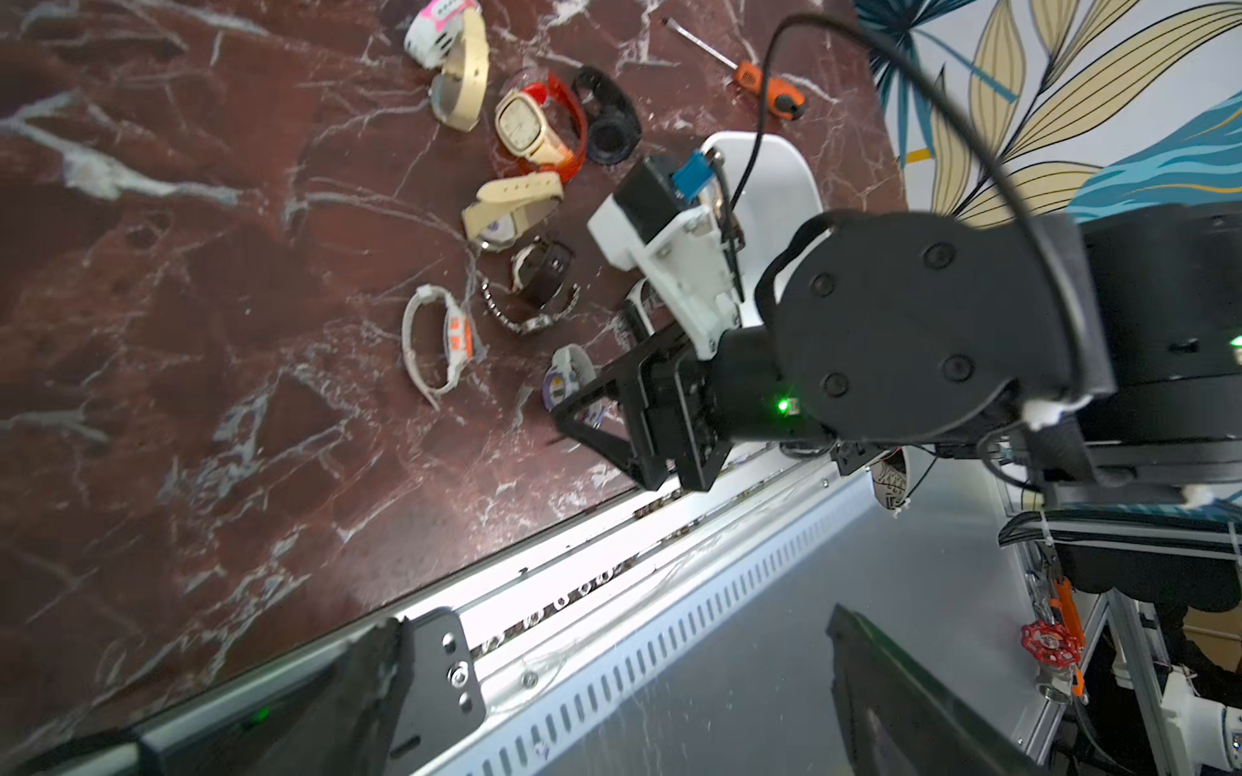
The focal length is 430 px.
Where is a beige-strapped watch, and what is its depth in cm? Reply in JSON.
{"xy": [515, 203], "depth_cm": 28.7}
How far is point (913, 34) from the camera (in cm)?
67.8
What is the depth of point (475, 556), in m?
0.288
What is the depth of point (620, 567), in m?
0.343
